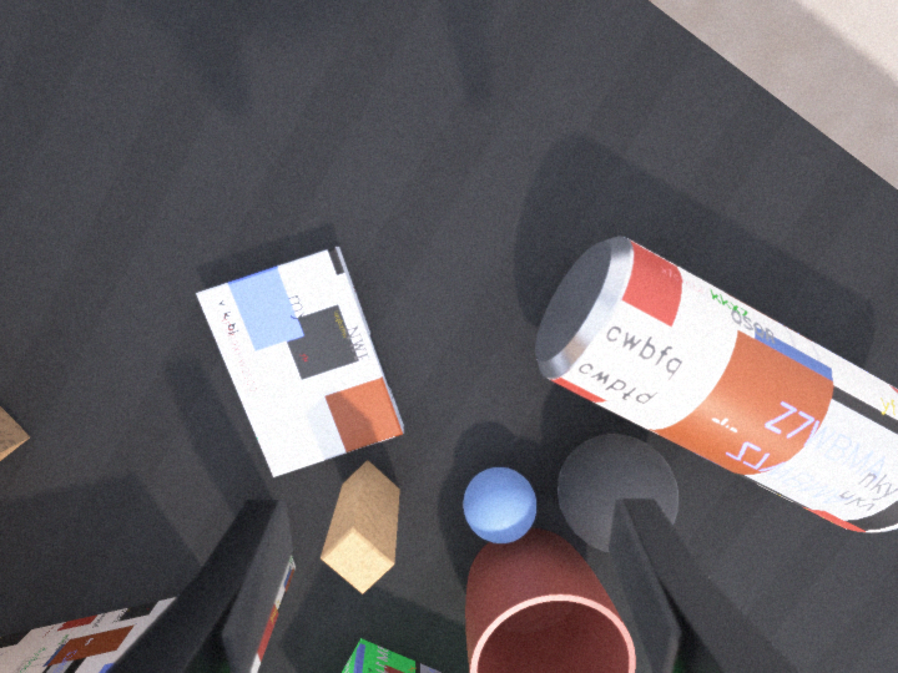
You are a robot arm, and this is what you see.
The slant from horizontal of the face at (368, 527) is 90°.
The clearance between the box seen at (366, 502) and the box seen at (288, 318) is 0.9 cm.
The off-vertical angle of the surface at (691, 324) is 68°.
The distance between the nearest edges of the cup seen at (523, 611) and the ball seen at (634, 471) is 0.9 cm.
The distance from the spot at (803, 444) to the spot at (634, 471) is 5.1 cm.
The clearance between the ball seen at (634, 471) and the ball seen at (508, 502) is 0.8 cm.
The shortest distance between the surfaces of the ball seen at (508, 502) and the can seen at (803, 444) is 4.1 cm.
